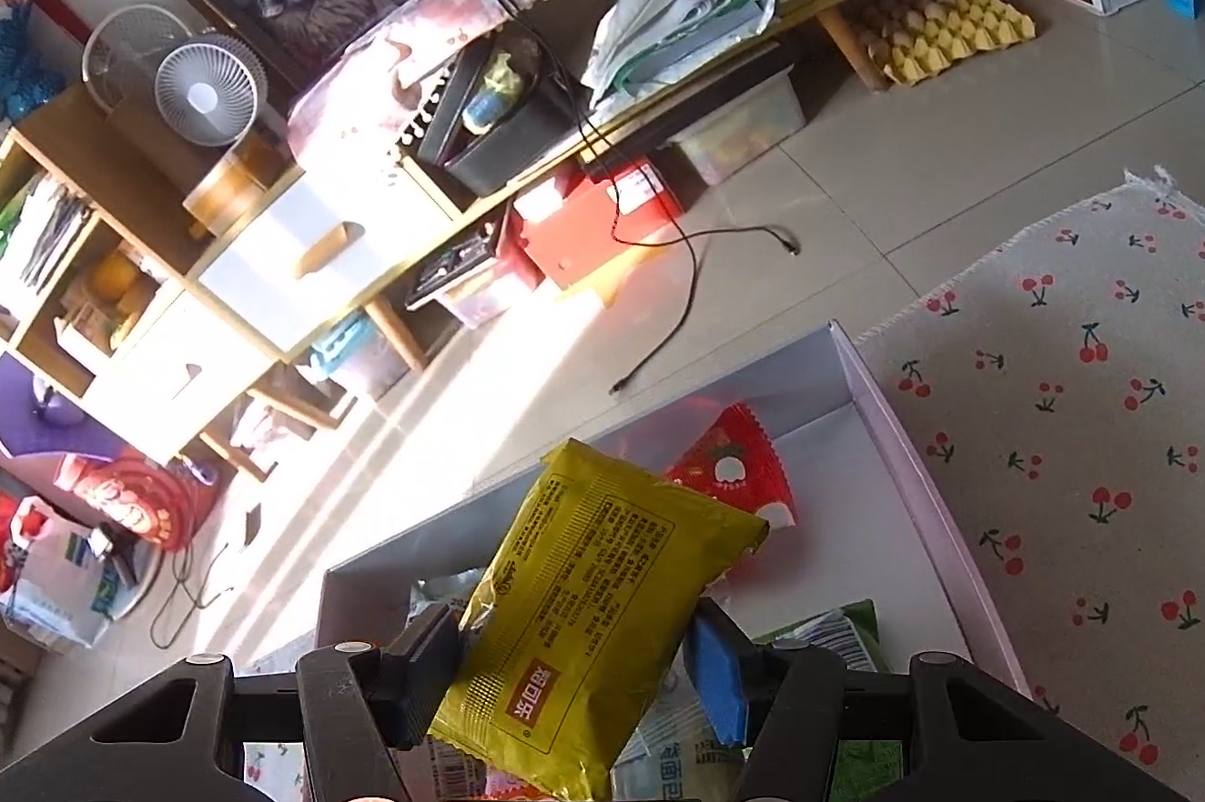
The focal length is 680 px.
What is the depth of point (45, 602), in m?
1.323
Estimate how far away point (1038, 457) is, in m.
0.194
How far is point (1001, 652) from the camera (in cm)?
13.7
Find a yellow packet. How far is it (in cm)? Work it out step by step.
Position in the image: (601, 606)
Endpoints: (507, 772), (665, 478)
Apparent span = √((665 - 507)² + (772 - 478)²) = 334 px
Real span ≈ 6.8 cm
Depth = focal length · real span / apparent span = 680 · 6.8 / 334 = 13.8 cm
